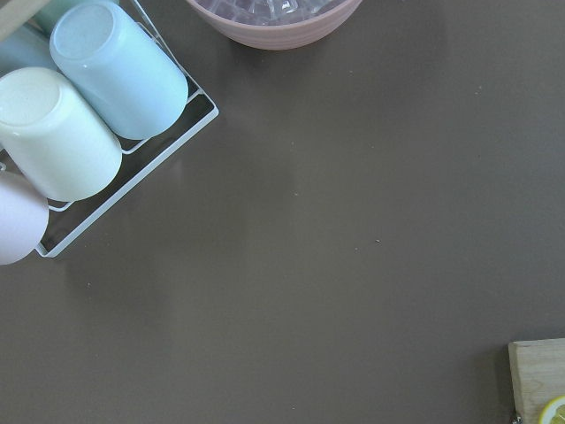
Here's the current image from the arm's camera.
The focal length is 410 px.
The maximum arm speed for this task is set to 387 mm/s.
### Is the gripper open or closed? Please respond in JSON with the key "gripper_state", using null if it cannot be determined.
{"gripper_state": null}

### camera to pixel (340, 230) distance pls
39.8 cm

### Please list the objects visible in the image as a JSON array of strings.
["white rack", "pastel cups", "pink bowl", "clear ice-like cubes", "wooden board", "lemon slice"]

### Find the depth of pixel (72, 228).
41.5 cm

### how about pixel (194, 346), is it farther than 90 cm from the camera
no

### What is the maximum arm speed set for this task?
387 mm/s

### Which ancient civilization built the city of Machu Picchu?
The Inca civilization

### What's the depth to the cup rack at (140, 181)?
41.9 cm

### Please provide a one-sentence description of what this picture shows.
The picture shows a dark tabletop with pastel cups upside down in a white rack, part of a pink bowl holding clear cubes that resemble ice, and the corner of a wooden board with a lemon slice.

